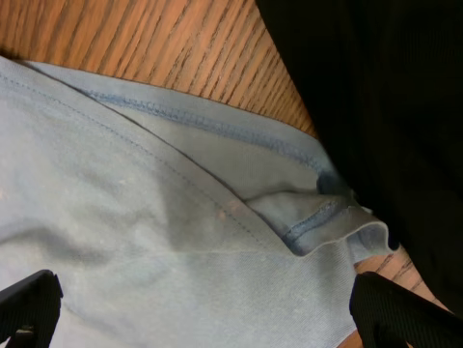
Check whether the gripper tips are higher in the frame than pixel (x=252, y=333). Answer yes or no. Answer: yes
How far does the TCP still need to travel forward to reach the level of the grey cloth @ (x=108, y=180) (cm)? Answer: 8.0 centimetres
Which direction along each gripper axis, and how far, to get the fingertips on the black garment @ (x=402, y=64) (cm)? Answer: 7.8 centimetres right; 5.9 centimetres up; 5.8 centimetres forward
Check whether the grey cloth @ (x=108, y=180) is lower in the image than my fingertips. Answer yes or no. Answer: no
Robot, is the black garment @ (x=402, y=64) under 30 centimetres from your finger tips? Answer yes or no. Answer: yes
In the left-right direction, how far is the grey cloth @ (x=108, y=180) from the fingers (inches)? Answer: 2.1 inches left
